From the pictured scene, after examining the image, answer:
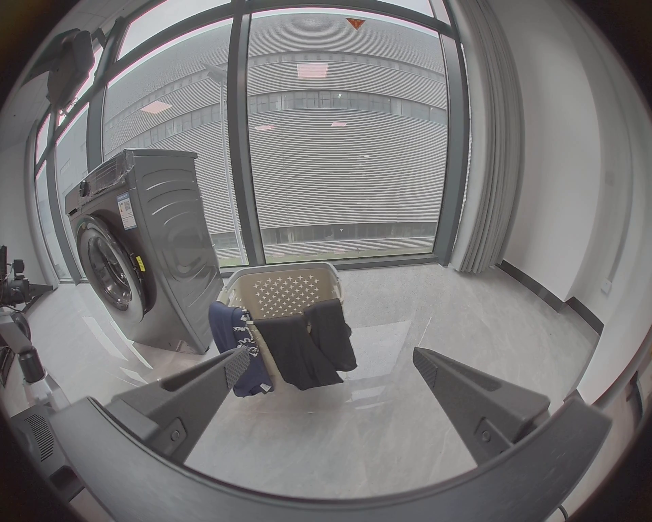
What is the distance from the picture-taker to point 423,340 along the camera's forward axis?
0.709 m

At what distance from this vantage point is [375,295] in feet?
3.414

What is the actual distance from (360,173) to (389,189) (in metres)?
0.240

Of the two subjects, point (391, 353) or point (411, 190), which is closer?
point (391, 353)

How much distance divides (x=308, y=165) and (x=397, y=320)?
105.4 cm

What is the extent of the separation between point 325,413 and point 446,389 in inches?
23.51

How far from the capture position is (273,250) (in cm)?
129.5

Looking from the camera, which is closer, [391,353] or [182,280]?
[182,280]

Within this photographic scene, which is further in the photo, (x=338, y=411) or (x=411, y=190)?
(x=411, y=190)

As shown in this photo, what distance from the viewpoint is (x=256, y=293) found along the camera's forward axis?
0.683 metres

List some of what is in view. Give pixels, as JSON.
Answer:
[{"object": "grey curtain", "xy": [485, 135]}, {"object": "white wall", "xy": [570, 191]}]

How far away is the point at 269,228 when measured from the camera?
3.989 feet

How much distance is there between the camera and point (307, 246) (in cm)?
130.8

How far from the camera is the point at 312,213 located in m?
1.202

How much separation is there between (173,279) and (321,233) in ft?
3.146

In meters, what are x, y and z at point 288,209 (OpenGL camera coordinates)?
(-0.261, 0.351, -1.171)

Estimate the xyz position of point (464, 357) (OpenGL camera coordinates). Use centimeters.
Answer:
(60.0, -42.1, -59.1)

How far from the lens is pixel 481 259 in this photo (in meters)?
1.090
